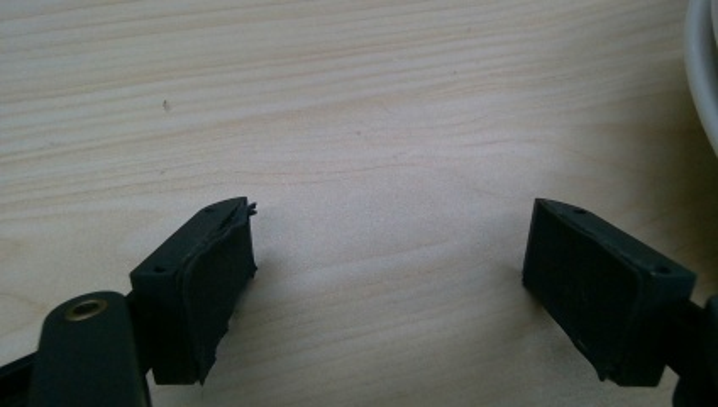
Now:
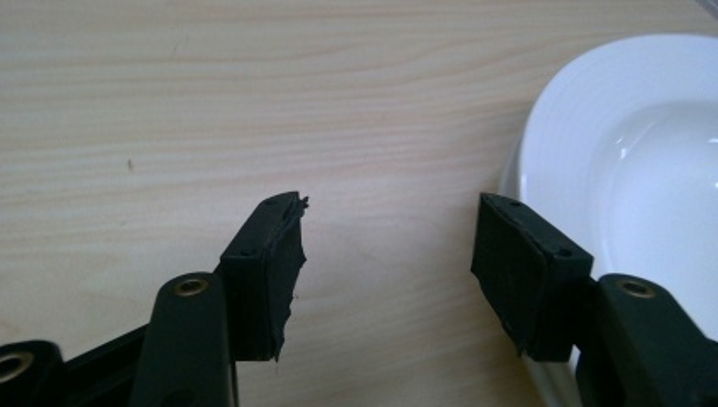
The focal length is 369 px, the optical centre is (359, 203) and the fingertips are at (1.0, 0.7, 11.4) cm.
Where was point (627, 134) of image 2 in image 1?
out of view
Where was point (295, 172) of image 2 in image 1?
[368, 98]
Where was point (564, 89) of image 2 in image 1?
out of view
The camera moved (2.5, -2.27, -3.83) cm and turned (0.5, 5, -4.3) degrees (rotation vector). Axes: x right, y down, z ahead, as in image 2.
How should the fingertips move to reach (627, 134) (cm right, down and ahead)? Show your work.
In image 1: out of view, so can't triangulate
Depth: about 16.2 cm
Right of the camera: about 11.9 cm
Down from the camera: about -3.1 cm
Offset = (right, down, depth) - fingertips = (11.9, -3.1, 16.2) - (1.0, 0.7, 11.4) = (10.9, -3.8, 4.8) cm
Would closing now pinch that exact spot? no
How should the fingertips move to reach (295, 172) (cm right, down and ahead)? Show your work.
In image 1: (368, 98)
Lens distortion: small
Without the rotation = (368, 98) rotated by (-0.5, -5, 4.3) degrees = (344, 101)
Parallax in y = 101 - 172 = -71 px
Pixels from centre = 101 - 203 = -102 px
Depth = (focal length * move down - pixels from centre * move ahead) / parallax = (369 * (-2.27) - (-102) * (-3.83)) / (-71) = (-837.63 - 390.66) / (-71) = -1228.29 / (-71) = 17.3 cm
Right of the camera = (x - centre x) * depth / focal length = (295 - 359) * 17.3 / 369 = -3.0 cm
Down from the camera = (y - centre y) * depth / focal length = (172 - 203) * 17.3 / 369 = -1.5 cm
Offset = (right, down, depth) - fingertips = (-3.0, -1.5, 17.3) - (1.0, 0.7, 11.4) = (-4.0, -2.2, 5.9) cm
Would closing now pinch that exact spot? no
